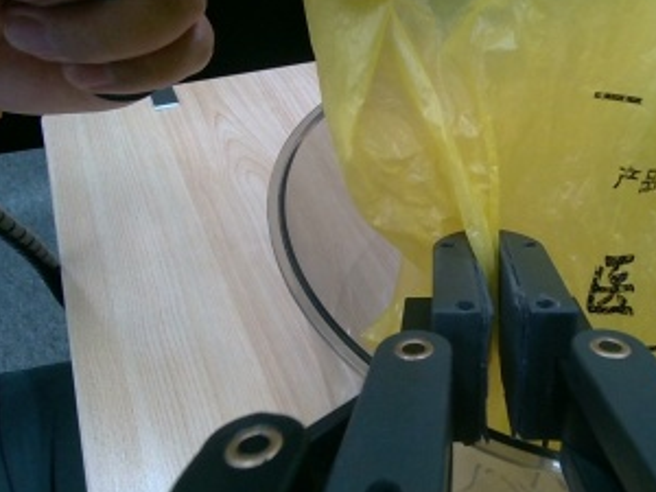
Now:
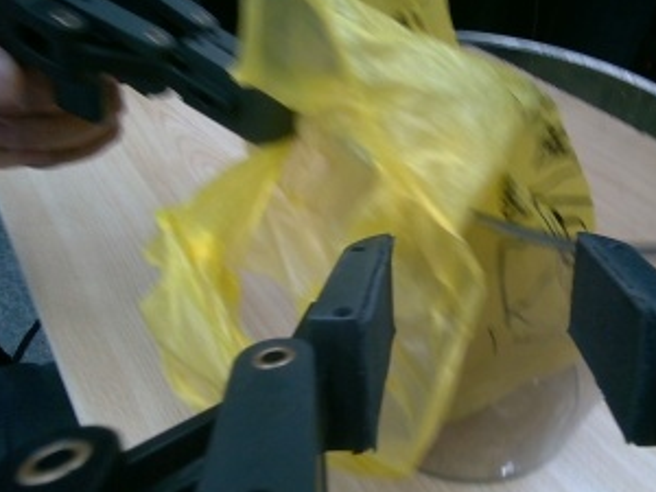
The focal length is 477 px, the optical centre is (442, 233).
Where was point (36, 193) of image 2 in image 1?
[89, 202]
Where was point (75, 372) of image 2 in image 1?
[89, 405]
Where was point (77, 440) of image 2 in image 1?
on the gripper
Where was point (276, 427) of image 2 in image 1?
on the gripper
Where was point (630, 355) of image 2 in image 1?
on the gripper
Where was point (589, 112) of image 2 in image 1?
out of view
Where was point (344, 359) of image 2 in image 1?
on the gripper
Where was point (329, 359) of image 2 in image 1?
on the gripper
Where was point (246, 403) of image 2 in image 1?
on the gripper
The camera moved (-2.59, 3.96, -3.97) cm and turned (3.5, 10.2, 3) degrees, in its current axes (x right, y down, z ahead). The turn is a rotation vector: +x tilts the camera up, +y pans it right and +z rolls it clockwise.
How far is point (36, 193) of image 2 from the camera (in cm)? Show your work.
In image 1: (89, 202)
Lens distortion: small
Corrected for the turn = (89, 202) rotated by (-3.5, -10.2, -3) degrees = (-64, 253)
Shift in x = -64 - 36 = -100 px
Pixels from centre = -64 - 442 = -506 px
Depth = (focal length * move right - pixels from centre * move ahead) / shift = (477 * (-2.59) - (-506) * (-3.97)) / (-100) = (-1235.43 - 2008.82) / (-100) = -3244.25 / (-100) = 32.4 cm
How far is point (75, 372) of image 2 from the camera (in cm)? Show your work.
In image 1: (89, 405)
Lens distortion: small
Corrected for the turn = (89, 405) rotated by (-3.5, -10.2, -3) degrees = (-65, 497)
Shift in x = -65 - 75 = -140 px
Pixels from centre = -65 - 442 = -507 px
Depth = (focal length * move right - pixels from centre * move ahead) / shift = (477 * (-2.59) - (-507) * (-3.97)) / (-140) = (-1235.43 - 2012.79) / (-140) = -3248.22 / (-140) = 23.2 cm
